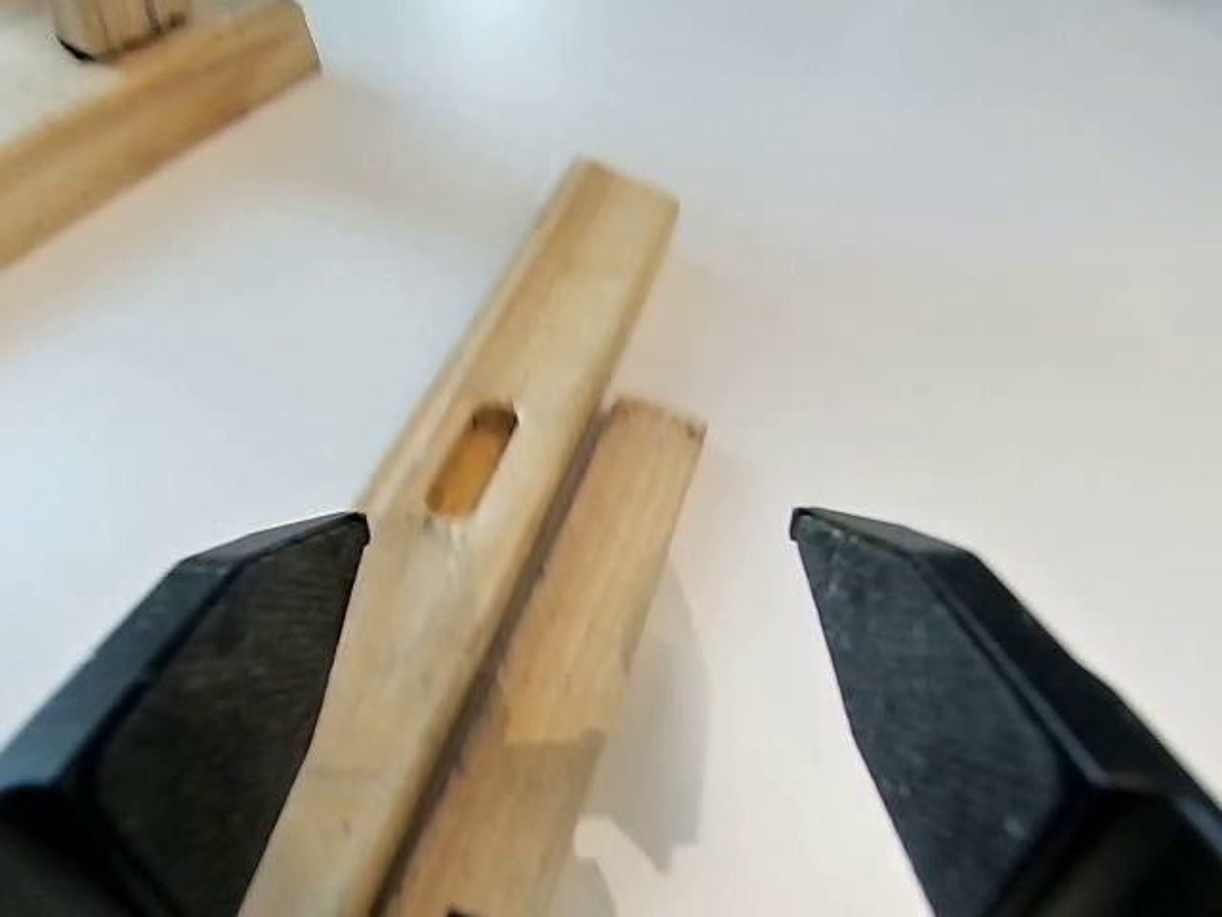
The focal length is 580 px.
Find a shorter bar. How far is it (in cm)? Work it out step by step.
Position in the image: (592, 574)
Edge pixels: (494, 648), (617, 701)
Size in the image = sqrt((617 - 494)**2 + (701 - 648)**2) = 134 px
Physical size ~ 2.3 cm
Distance from the camera = focal length * physical size / size in the image = 580 * 2.3 / 134 = 10.0 cm
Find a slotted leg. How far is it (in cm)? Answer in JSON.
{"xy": [552, 308], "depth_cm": 13.3}
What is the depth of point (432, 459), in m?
0.114
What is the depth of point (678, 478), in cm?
11.7
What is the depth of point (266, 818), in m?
0.069
